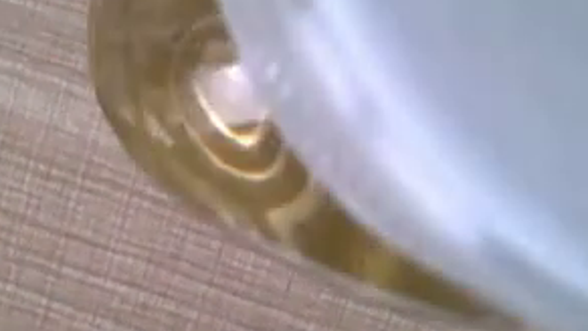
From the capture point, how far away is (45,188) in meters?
0.21

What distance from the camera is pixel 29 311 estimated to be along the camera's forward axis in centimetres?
21.1

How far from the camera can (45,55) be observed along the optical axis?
0.676 ft

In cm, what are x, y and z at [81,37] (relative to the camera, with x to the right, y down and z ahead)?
(-6.9, -4.2, 20.7)

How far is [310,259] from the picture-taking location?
220 mm

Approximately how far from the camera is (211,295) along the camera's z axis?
21.7 cm

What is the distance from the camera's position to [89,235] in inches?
8.33

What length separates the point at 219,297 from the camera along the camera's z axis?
0.22 meters

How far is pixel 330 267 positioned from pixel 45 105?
0.353 feet

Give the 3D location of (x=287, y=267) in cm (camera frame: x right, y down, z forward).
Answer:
(-0.3, 3.3, 22.0)

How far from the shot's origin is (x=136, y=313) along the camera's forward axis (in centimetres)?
21.5

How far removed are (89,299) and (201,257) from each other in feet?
0.13

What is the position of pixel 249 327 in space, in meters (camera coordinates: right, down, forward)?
(-0.015, 0.054, 0.220)

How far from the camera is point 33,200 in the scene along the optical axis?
20.9 cm
